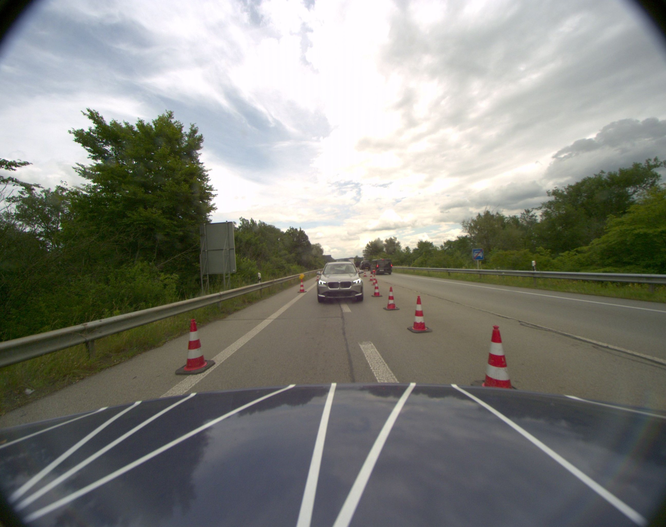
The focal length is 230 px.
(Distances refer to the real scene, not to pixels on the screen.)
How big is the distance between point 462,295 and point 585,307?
392cm

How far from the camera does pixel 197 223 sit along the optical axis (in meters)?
11.6

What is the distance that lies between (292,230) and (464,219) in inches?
1294

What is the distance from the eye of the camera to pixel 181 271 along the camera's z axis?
11.9m

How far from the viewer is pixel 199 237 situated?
1127 centimetres

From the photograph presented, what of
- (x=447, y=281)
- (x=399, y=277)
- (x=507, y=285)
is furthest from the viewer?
(x=399, y=277)

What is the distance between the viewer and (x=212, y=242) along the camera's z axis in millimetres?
11087

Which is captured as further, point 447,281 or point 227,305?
point 447,281

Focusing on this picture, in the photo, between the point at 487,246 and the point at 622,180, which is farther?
the point at 622,180

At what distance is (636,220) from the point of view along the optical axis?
35.4 ft

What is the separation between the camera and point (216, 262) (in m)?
11.1

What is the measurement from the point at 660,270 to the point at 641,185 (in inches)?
2502

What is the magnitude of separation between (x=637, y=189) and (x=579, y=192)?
900 cm

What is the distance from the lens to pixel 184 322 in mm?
6906

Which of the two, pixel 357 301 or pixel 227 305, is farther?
pixel 357 301

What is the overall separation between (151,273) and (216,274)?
8.97ft

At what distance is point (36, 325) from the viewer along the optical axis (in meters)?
5.50

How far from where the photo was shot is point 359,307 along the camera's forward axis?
8690mm

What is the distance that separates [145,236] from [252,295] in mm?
5918

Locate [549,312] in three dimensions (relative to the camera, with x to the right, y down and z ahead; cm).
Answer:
(629, 135, 685)

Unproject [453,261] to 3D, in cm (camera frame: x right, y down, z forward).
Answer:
(1371, -52, 2701)

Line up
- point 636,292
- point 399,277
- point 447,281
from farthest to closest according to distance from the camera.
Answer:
point 399,277 > point 447,281 > point 636,292

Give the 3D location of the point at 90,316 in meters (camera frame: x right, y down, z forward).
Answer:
(-6.62, 1.37, 6.34)
